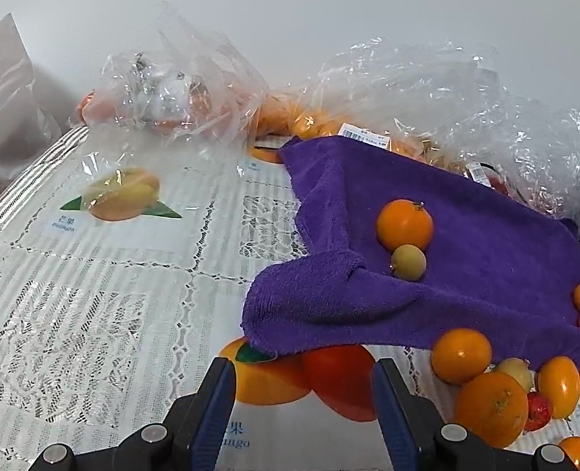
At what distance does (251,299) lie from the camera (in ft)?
0.519

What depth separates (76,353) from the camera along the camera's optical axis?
132mm

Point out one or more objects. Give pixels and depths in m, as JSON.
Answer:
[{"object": "small yellow-green fruit", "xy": [407, 261], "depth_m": 0.212}, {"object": "orange", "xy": [405, 226], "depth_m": 0.229}, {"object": "purple towel", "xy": [479, 253], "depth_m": 0.285}]

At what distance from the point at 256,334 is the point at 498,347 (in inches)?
5.71

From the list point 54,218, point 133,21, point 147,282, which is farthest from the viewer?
point 133,21

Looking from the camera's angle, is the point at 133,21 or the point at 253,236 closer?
the point at 253,236

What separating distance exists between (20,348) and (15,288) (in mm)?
43

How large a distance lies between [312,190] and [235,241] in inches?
2.67

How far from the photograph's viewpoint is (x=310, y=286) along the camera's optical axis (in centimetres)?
15.8

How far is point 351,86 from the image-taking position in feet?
1.301

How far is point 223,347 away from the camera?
0.508 ft

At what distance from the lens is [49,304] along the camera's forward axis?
0.148 metres

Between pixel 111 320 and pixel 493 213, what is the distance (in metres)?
0.380

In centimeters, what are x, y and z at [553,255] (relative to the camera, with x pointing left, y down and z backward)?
(-31.3, 1.4, -32.9)

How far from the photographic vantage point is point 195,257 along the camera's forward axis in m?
0.202

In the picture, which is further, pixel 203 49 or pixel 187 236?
pixel 203 49

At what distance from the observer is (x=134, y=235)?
204 mm

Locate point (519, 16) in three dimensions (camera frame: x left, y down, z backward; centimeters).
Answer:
(-33.8, -35.1, -36.6)
